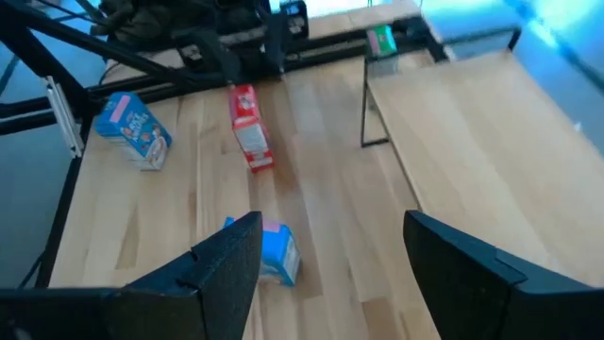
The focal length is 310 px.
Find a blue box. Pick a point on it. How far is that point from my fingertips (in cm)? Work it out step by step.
Where the fingertips would meet: pixel (337, 223), depth ≈ 10.9 cm
Blue box: pixel (128, 127), depth ≈ 47.7 cm
Forward = object depth - fingertip depth = 47.7 - 10.9 = 36.8 cm
Right of the fingertips ≈ -29.2 cm
Down from the fingertips ≈ -8.8 cm
Straight-line distance = sqrt(forward^2 + right^2 + down^2) = sqrt(36.8^2 + (-29.2)^2 + (-8.8)^2) = 47.8 cm
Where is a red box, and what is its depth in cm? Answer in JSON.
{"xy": [246, 121], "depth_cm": 42.8}
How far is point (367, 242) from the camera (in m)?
0.443
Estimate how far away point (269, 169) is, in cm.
52.9
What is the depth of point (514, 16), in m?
2.026
